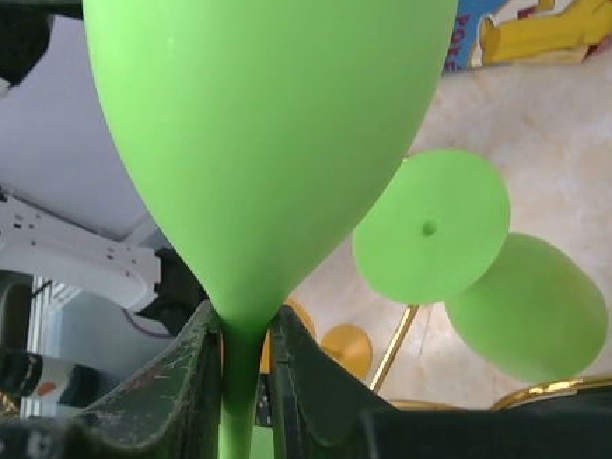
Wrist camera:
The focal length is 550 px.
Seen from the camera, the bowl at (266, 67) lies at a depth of 8.9 centimeters.
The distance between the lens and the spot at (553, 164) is 55.0 centimeters.
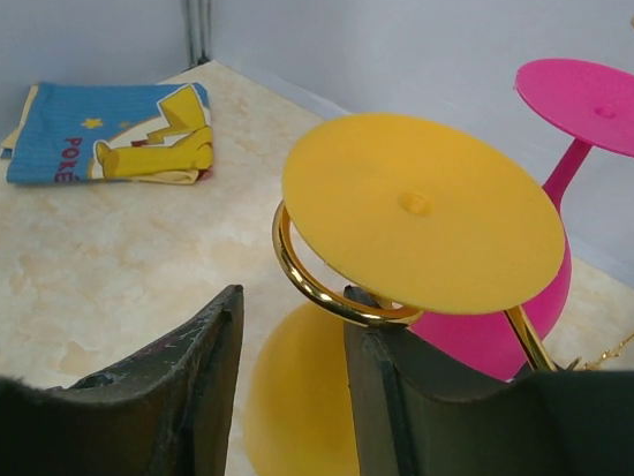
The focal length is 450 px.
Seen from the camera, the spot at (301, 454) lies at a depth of 17.6 centimeters.
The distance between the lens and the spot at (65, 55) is 62.3 centimeters.
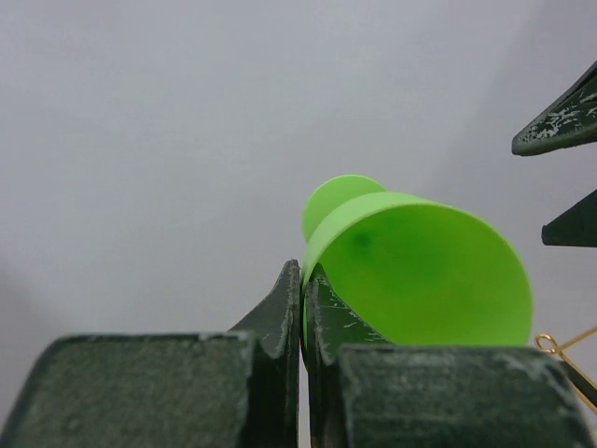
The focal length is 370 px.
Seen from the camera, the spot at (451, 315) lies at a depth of 15.6 centimeters.
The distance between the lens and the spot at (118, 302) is 48.4 centimeters.
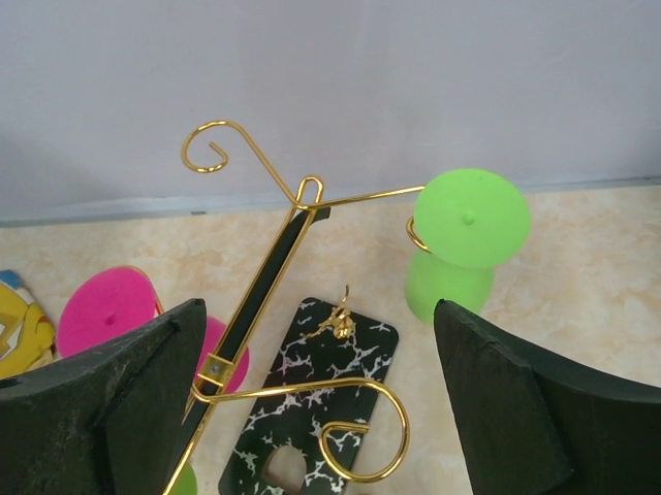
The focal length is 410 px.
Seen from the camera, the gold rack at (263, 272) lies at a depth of 28.7 centimeters.
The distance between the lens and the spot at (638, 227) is 52.0 centimeters.
